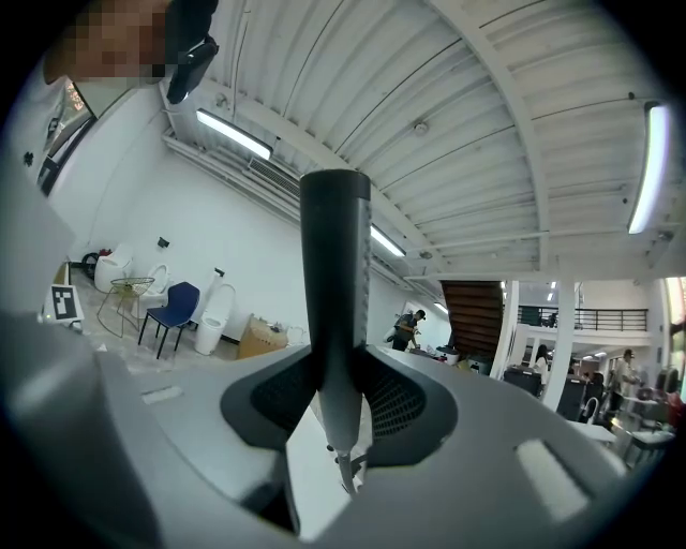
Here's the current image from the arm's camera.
1. I'd like the distance from the camera to the spot at pixel (202,299).
Options: 11.1 ft | 7.4 ft | 3.3 ft | 4.9 ft
7.4 ft
2. Guess how far the spot at pixel (379,223) is from the lens.
Options: 8.9 ft | 15.9 ft
8.9 ft
3. Which one is farther, camera-wise: the spot at pixel (240,239) or the spot at pixel (263,345)?
Options: the spot at pixel (240,239) | the spot at pixel (263,345)
the spot at pixel (240,239)
4. How much distance lies between the spot at pixel (202,299) and the spot at pixel (379,223), point to point?
Options: 11.0 ft | 16.1 ft
11.0 ft
5. Is the spot at pixel (449,277) less than 18 ft from the camera?
Options: No | Yes
Yes
